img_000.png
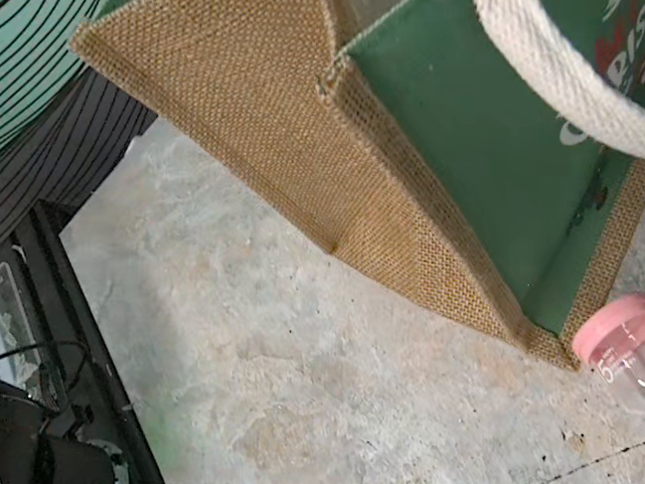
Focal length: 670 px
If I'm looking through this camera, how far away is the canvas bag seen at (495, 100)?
231 mm.

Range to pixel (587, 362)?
323 mm.

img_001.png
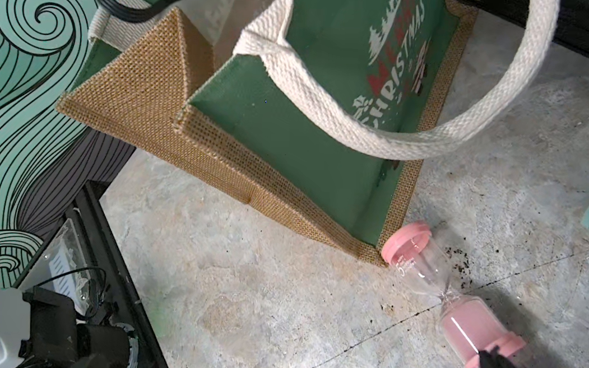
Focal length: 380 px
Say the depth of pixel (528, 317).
282 mm.

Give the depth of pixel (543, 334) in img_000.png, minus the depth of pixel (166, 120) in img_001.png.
100 mm.

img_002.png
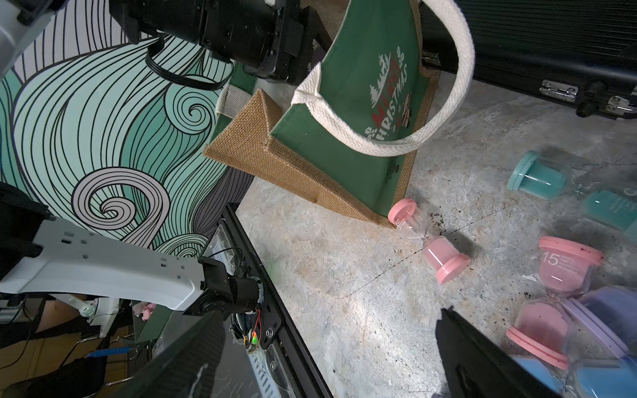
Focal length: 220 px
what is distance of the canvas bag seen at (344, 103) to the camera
201 mm.

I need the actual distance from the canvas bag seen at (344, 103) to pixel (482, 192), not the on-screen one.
216 mm.

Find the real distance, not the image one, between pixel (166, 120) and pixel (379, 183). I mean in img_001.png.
190 mm.

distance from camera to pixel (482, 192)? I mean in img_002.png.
287 mm.

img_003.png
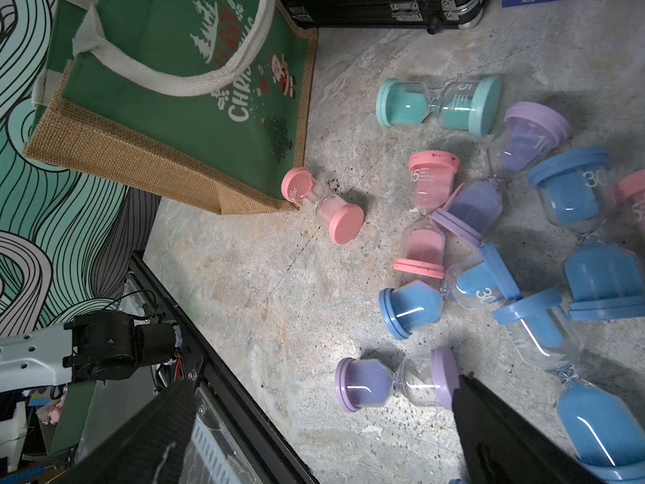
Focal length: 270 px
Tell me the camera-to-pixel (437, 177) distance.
241 mm.

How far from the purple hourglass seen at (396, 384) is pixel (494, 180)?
181 mm.

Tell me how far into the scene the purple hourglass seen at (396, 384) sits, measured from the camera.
244 mm.

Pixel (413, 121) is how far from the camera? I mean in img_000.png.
208 mm.

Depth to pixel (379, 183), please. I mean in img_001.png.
341 mm.

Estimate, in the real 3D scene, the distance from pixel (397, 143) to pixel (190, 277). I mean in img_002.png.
366 mm.

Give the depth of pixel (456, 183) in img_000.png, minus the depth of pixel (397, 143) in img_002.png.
57 mm.

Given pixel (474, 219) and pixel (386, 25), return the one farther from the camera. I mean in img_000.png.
Pixel (474, 219).

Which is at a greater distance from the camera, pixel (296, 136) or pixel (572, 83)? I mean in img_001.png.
Pixel (572, 83).

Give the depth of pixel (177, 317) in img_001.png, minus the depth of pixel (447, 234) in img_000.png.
201 mm.

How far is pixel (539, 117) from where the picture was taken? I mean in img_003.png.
196 mm.

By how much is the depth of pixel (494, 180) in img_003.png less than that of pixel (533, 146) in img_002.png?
44 mm.

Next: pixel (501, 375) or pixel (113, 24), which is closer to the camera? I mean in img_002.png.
Pixel (501, 375).

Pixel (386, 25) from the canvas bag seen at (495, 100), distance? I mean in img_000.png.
69 mm.

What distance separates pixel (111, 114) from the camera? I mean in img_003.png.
206 mm.

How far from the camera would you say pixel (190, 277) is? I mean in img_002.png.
361 mm.

